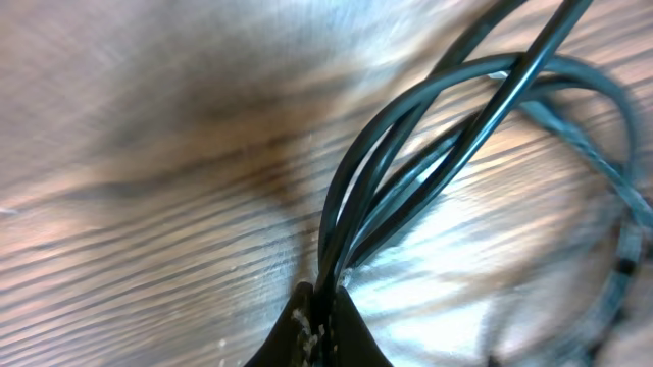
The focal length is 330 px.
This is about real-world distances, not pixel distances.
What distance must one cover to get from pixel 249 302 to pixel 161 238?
40mm

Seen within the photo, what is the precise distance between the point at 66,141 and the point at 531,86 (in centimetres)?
14.8

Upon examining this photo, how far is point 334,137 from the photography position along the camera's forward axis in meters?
0.11

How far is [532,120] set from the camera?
11.4 cm

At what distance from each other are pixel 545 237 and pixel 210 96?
136 mm

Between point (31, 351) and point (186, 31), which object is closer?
point (186, 31)

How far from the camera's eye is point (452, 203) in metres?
0.12

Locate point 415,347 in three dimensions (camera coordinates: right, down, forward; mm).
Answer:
(39, 72, 145)

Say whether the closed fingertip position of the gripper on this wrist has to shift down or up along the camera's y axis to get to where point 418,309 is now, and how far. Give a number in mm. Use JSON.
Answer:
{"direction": "down", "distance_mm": 18}

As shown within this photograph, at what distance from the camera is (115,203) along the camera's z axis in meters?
0.11

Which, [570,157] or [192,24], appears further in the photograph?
[570,157]

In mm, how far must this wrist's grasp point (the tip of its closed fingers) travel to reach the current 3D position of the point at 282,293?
36

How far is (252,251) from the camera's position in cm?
11.9

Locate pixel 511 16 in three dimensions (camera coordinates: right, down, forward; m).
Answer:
(0.057, -0.052, 0.101)

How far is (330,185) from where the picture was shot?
111 millimetres

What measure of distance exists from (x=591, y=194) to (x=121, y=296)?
0.594ft

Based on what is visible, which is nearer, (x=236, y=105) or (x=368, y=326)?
(x=236, y=105)

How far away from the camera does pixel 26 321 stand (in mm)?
118

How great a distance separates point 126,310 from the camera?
0.397ft

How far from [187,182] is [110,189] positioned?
0.02 meters

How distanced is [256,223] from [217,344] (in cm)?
5.6

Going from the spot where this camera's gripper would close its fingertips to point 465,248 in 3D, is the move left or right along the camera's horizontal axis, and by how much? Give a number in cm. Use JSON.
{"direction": "right", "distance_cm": 5.5}

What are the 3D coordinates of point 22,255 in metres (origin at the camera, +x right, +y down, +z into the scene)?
(-0.101, 0.024, 0.109)

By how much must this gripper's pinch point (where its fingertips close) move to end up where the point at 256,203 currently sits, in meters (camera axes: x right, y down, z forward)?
(-0.023, -0.027, 0.018)

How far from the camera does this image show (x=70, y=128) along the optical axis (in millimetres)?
98
